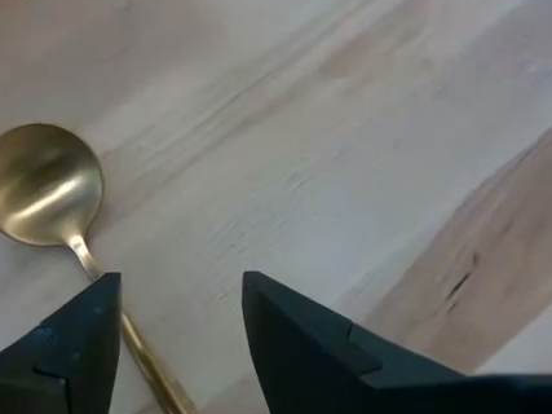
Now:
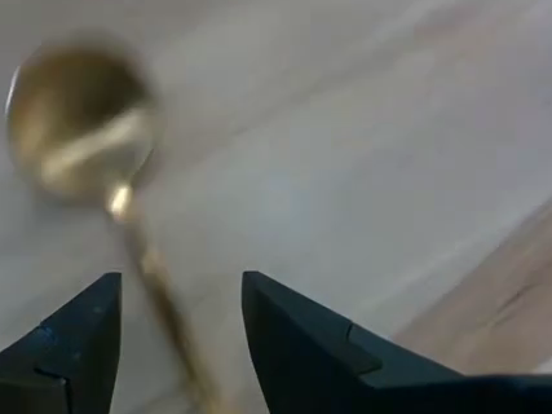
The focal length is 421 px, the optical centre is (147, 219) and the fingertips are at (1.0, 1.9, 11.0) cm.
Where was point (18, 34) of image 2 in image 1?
out of view
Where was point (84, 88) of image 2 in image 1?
[34, 158]
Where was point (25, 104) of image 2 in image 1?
out of view
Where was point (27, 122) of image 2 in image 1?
out of view
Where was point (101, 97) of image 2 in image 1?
[48, 164]
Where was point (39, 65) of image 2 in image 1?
out of view
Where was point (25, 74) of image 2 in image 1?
out of view
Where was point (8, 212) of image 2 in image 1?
out of view
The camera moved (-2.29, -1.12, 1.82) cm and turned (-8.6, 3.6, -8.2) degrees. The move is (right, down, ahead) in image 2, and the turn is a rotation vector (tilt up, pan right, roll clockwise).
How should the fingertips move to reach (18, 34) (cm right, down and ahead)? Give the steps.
Same point in image 1: out of view, so can't triangulate
Estimated depth ~ 12.3 cm
Right of the camera = (x - centre x) * depth / focal length = (18 - 147) * 12.3 / 421 = -3.8 cm
Down from the camera = (y - centre y) * depth / focal length = (34 - 219) * 12.3 / 421 = -5.4 cm
From the fingertips = (right, down, depth) - fingertips = (-3.8, -5.4, 12.3) - (1.0, 1.9, 11.0) = (-4.8, -7.3, 1.3) cm
Is that point where the fingertips would close? no
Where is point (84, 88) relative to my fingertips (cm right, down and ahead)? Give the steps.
Same point in image 1: (34, 158)
Lens distortion: small
Corrected for the turn = (34, 158) rotated by (8.6, -3.6, 8.2) degrees = (16, 71)
Disparity in x = 16 - 84 = -68 px
Pixels from centre = 16 - 147 = -131 px
Depth = (focal length * move right - pixels from centre * move ahead) / disparity = (421 * (-2.29) - (-131) * 1.82) / (-68) = (-964.09 - (-238.42)) / (-68) = -725.67 / (-68) = 10.7 cm
Right of the camera = (x - centre x) * depth / focal length = (84 - 147) * 10.7 / 421 = -1.6 cm
Down from the camera = (y - centre y) * depth / focal length = (88 - 219) * 10.7 / 421 = -3.3 cm
From the fingertips = (right, down, depth) - fingertips = (-1.6, -3.3, 10.7) - (1.0, 1.9, 11.0) = (-2.6, -5.2, -0.3) cm
Is that point where the fingertips would close? no
